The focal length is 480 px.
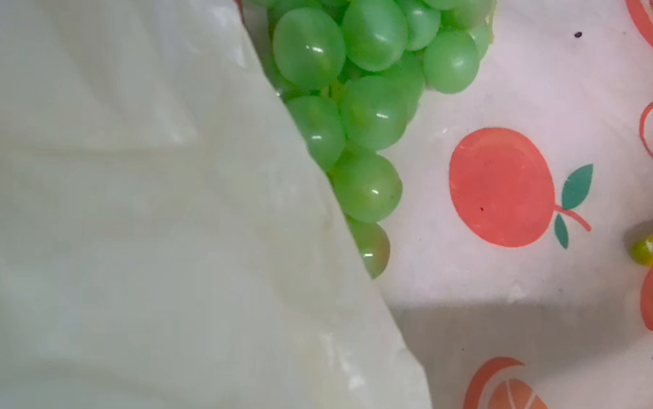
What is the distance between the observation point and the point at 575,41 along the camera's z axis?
0.595 feet

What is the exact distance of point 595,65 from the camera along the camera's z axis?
0.588 feet

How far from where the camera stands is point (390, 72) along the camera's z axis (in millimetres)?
147

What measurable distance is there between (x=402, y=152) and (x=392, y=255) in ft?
0.11

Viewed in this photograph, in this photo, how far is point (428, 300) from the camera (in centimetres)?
14.9

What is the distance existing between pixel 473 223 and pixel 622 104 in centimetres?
8.3

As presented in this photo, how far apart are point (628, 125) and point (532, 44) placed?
4.9cm

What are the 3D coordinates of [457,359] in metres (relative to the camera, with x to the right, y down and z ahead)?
(0.041, 0.045, 0.142)

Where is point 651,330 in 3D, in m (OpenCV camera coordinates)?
(0.118, 0.042, 0.152)

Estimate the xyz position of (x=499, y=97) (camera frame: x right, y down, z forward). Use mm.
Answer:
(64, -37, 173)

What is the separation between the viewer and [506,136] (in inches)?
6.63

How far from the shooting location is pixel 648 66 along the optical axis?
0.18 metres

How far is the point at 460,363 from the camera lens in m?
0.14

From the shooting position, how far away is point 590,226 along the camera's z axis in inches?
6.32

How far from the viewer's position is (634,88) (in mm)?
179

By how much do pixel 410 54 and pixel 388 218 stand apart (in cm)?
4.8
